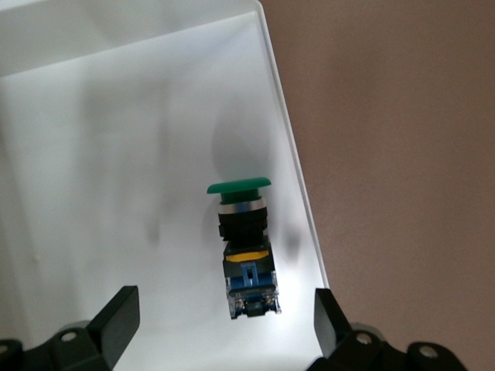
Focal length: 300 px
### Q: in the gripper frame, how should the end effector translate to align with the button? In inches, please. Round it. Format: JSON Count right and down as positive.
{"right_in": 0, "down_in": -1}

